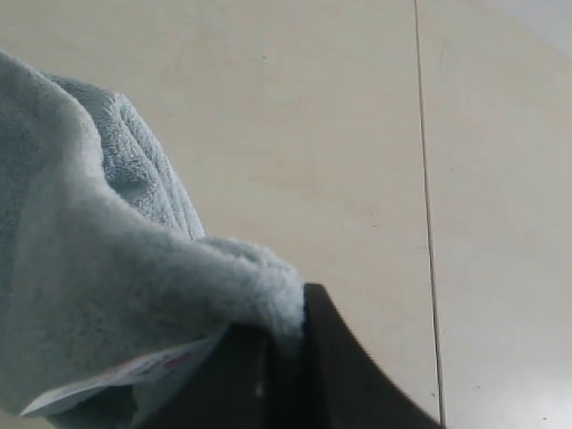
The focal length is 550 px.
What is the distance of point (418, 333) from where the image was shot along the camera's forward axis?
1.459ft

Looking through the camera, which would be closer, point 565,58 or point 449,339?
point 449,339

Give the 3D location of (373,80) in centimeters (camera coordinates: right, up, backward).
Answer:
(8.4, 12.8, -52.1)

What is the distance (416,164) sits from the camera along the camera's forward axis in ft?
1.689

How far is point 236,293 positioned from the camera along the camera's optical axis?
0.104m

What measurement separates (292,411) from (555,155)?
0.674 meters

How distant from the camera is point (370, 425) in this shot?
2.79 inches

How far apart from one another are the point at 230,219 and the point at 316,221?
0.075 metres

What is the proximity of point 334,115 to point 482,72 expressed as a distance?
27.4cm

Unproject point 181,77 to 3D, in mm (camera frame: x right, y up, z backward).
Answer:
(-75, 98, -391)

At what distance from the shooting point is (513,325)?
1.699ft

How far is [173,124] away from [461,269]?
29.0 cm

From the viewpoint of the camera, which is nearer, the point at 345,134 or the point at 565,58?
the point at 345,134

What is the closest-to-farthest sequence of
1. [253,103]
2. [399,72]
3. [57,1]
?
[57,1] → [253,103] → [399,72]

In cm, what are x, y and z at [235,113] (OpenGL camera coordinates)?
(-3.8, 7.6, -40.9)

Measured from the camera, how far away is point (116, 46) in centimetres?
36.8

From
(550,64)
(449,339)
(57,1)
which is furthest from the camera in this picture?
(550,64)

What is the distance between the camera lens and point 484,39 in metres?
0.682

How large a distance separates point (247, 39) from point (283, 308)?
37.7 centimetres

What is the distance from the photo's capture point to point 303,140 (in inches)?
17.36

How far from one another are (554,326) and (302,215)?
30.9 cm

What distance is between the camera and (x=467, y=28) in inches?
26.15

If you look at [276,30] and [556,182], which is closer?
[276,30]
